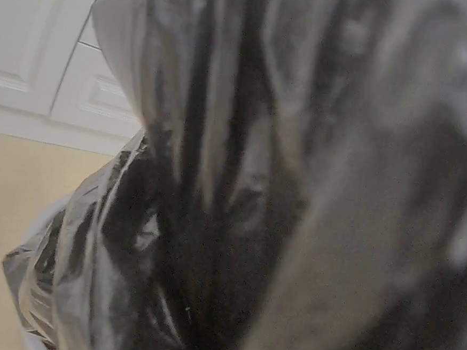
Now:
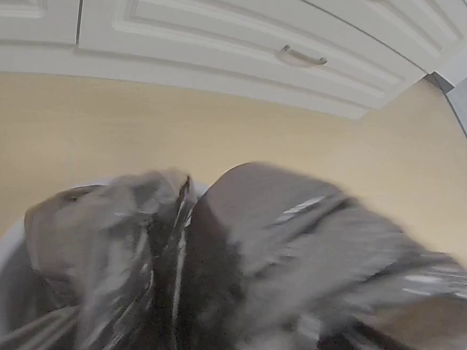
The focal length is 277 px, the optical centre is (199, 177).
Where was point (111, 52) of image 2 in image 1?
[73, 125]
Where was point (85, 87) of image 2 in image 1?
[47, 151]
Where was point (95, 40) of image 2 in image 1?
[63, 115]
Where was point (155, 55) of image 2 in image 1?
[106, 130]
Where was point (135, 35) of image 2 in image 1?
[94, 114]
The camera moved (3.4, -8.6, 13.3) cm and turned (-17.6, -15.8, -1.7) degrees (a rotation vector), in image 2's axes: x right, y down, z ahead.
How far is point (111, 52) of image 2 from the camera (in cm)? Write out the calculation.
Match in image 1: (73, 125)
Lens distortion: too large to triangulate
Estimated depth ≈ 43.1 cm
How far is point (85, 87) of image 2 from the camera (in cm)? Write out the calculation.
Match in image 1: (47, 151)
Lens distortion: too large to triangulate
Estimated depth ≈ 47.0 cm
